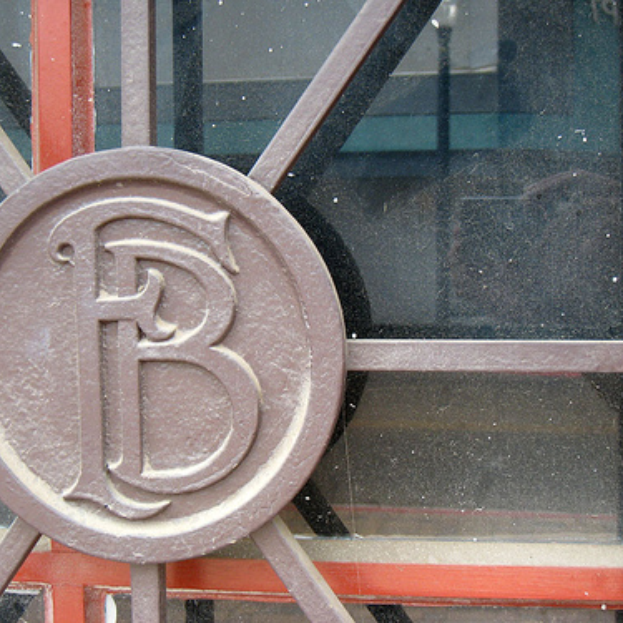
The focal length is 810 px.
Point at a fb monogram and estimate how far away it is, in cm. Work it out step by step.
Location: (148, 344)
Endpoints: (142, 198), (155, 514)
Size in pixels = √((155 − 142)² + (514 − 198)²) = 316 px
True size ≈ 15.3 cm
Distance = focal length × true size / size in pixels = 810 × 15.3 / 316 = 39.2 cm
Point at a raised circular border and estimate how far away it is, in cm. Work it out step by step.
Location: (309, 301)
Endpoints: (47, 171), (256, 527)
Size in pixels = √((256 − 47)² + (527 − 171)²) = 413 px
True size ≈ 20.0 cm
Distance = focal length × true size / size in pixels = 810 × 20.0 / 413 = 39.2 cm
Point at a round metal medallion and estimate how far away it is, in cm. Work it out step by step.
Location: (142, 354)
Endpoints: (88, 158), (198, 554)
Size in pixels = √((198 − 88)² + (554 − 158)²) = 411 px
True size ≈ 20.1 cm
Distance = focal length × true size / size in pixels = 810 × 20.1 / 411 = 39.6 cm
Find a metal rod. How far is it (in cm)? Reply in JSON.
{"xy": [494, 356], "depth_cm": 39.5}
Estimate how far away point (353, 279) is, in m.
0.450
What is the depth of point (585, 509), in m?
0.450
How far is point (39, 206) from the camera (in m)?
0.395
